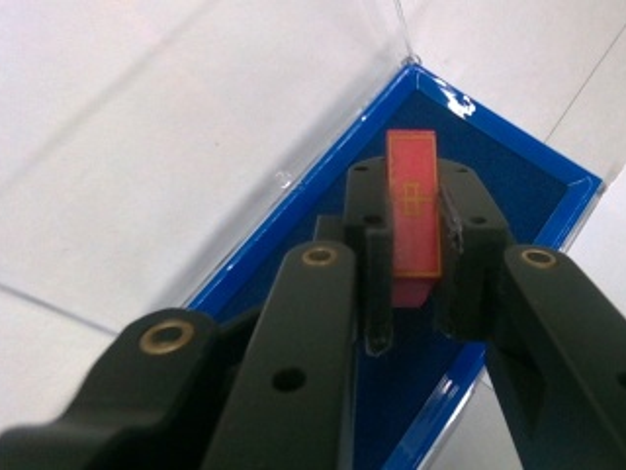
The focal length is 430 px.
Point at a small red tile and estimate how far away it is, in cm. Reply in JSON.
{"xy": [413, 196], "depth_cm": 10.2}
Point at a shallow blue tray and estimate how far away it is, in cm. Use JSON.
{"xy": [540, 185], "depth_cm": 14.7}
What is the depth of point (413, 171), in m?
0.104
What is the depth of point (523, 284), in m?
0.072
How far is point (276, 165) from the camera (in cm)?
16.4
